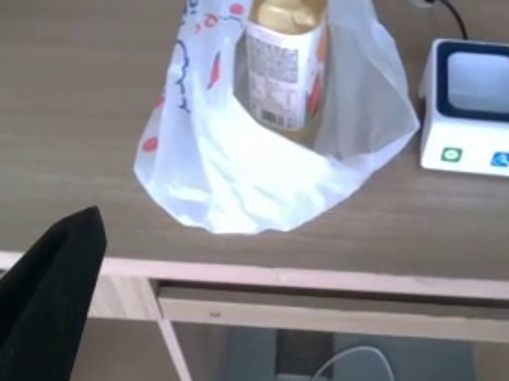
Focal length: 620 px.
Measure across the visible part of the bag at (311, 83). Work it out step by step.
Real size ≈ 21.9 cm
Opposite edges: (176, 40), (416, 117)
Apparent size = √((416 - 176)² + (117 - 40)²) = 252 px
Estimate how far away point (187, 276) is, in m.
0.53
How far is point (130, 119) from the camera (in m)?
0.61
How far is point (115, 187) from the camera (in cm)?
55.9
